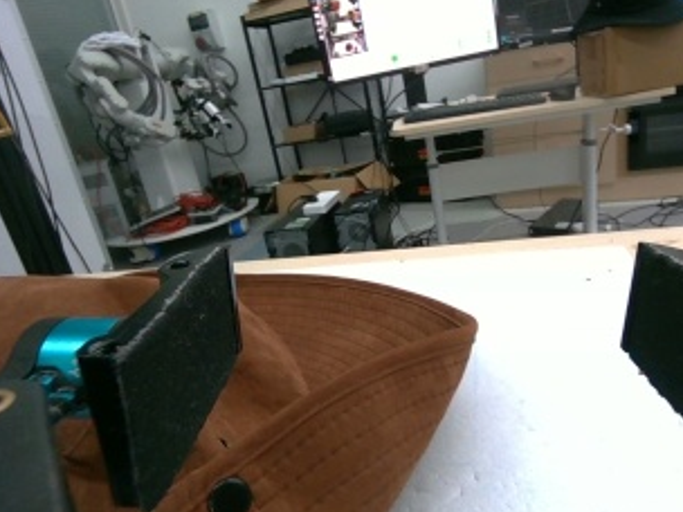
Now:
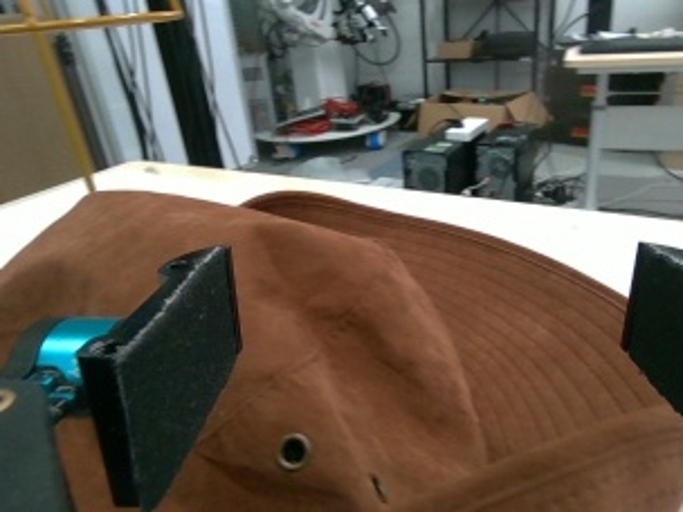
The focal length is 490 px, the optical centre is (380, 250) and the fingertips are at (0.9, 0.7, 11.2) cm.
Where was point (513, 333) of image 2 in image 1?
[349, 345]
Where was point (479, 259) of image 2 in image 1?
[318, 296]
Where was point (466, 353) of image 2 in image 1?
[313, 369]
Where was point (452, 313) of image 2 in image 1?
[300, 344]
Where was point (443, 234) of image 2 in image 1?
[286, 283]
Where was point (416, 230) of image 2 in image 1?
[263, 284]
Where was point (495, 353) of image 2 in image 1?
[336, 364]
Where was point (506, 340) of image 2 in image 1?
[345, 352]
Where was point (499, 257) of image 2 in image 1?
[333, 291]
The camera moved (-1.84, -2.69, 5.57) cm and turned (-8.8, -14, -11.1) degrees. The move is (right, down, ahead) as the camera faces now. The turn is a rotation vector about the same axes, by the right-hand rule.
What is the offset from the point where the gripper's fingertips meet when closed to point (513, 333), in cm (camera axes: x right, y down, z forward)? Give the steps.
Match in image 1: (349, 345)
Lens distortion: small
With the camera's turn undone = (349, 345) rotated by (8.8, 14, 11.1) degrees = (458, 273)
Shift in y = 273 − 333 = -60 px
Pixels from centre = 273 − 250 = 23 px
Depth = (focal length × move down − pixels from centre × move ahead) ÷ shift = (490 × (-2.69) − 23 × 5.57) ÷ (-60) = (-1318.1 − 128.11) ÷ (-60) = -1446.21 ÷ (-60) = 24.1 cm
Right of the camera = (x − centre x) × depth ÷ focal length = (513 − 380) × 24.1 ÷ 490 = 6.5 cm
Down from the camera = (y − centre y) × depth ÷ focal length = (333 − 250) × 24.1 ÷ 490 = 4.1 cm
Offset = (right, down, depth) − fingertips = (6.5, 4.1, 24.1) − (0.9, 0.7, 11.2) = (5.6, 3.4, 12.9) cm
Between the fingers? no
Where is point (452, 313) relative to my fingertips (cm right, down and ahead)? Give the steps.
Match in image 1: (300, 344)
Lens distortion: small
With the camera's turn undone = (300, 344) rotated by (8.8, 14, 11.1) degrees = (411, 262)
Shift in y = 262 − 313 = -51 px
Pixels from centre = 262 − 250 = 12 px
Depth = (focal length × move down − pixels from centre × move ahead) ÷ shift = (490 × (-2.69) − 12 × 5.57) ÷ (-51) = (-1318.1 − 66.84) ÷ (-51) = -1384.94 ÷ (-51) = 27.2 cm
Right of the camera = (x − centre x) × depth ÷ focal length = (452 − 380) × 27.2 ÷ 490 = 4.0 cm
Down from the camera = (y − centre y) × depth ÷ focal length = (313 − 250) × 27.2 ÷ 490 = 3.5 cm
Offset = (right, down, depth) − fingertips = (4.0, 3.5, 27.2) − (0.9, 0.7, 11.2) = (3.1, 2.8, 16.0) cm
Between the fingers? no
